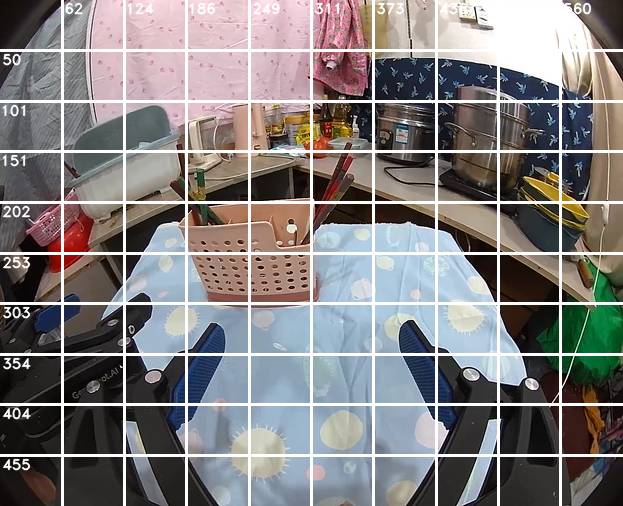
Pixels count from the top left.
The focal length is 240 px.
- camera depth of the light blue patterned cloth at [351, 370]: 27.5 cm
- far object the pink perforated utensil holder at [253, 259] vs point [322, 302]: Point [322, 302]
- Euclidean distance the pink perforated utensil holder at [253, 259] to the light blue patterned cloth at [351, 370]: 19.0 cm
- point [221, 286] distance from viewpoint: 35.3 cm
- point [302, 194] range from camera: 106.8 cm
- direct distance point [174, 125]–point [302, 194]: 65.7 cm
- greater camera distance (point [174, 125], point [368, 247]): Point [174, 125]
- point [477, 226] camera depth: 50.1 cm
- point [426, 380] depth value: 7.7 cm
